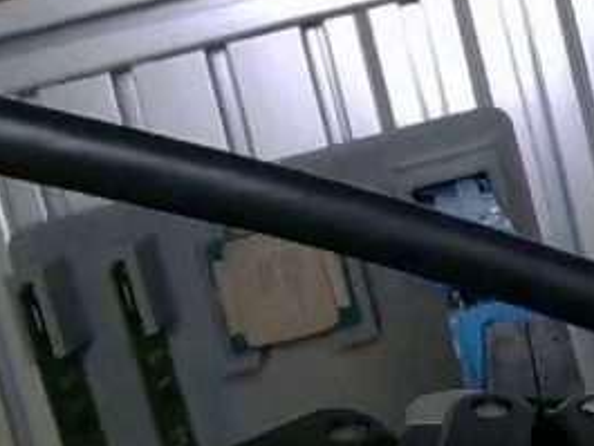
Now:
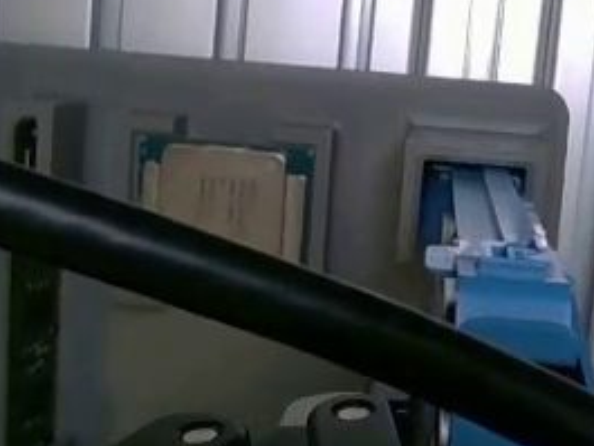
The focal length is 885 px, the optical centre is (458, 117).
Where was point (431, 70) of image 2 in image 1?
[399, 123]
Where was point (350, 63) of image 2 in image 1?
[338, 139]
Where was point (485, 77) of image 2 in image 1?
[440, 114]
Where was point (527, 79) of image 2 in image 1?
[472, 104]
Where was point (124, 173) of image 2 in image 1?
[198, 278]
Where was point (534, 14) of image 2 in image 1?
[459, 55]
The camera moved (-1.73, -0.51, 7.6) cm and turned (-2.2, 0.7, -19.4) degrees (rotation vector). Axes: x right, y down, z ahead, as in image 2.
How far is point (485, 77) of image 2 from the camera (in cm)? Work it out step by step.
Match in image 1: (440, 114)
Lens distortion: small
With the camera's turn undone = (440, 114) rotated by (2.2, -0.7, 19.4) degrees = (437, 73)
Shift in x = 437 − 485 = -48 px
Pixels from centre = 437 − 458 = -21 px
Depth = (focal length × move right − pixels from centre × move ahead) ÷ shift = (885 × (-1.73) − (-21) × 7.6) ÷ (-48) = (-1531.05 − (-159.6)) ÷ (-48) = -1371.45 ÷ (-48) = 28.6 cm
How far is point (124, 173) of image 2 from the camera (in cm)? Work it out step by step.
Match in image 1: (198, 278)
Lens distortion: small
With the camera's turn undone = (198, 278) rotated by (2.2, -0.7, 19.4) degrees = (154, 147)
Shift in x = 154 − 124 = 30 px
Pixels from centre = 154 − 458 = -304 px
Depth = (focal length × move right − pixels from centre × move ahead) ÷ shift = (885 × (-1.73) − (-304) × 7.6) ÷ 30 = (-1531.05 − (-2310.4)) ÷ 30 = 779.35 ÷ 30 = 26.0 cm
